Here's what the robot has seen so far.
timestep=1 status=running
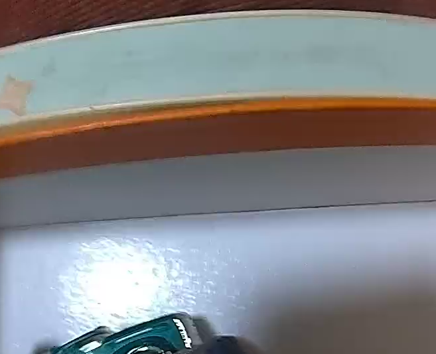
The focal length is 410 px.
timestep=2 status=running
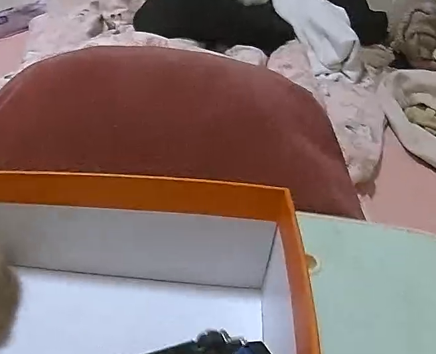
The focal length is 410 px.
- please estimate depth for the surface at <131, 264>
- 20.8 centimetres
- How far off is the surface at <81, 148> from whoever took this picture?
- 29.3 centimetres
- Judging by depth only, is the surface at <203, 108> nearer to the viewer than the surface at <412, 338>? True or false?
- False
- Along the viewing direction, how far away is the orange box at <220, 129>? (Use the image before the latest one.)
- 9.0 centimetres
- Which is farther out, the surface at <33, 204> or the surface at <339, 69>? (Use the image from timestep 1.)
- The surface at <339, 69>
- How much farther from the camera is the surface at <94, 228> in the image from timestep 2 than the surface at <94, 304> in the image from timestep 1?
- 6.9 centimetres
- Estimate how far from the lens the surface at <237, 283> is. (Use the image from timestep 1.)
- 12.9 centimetres
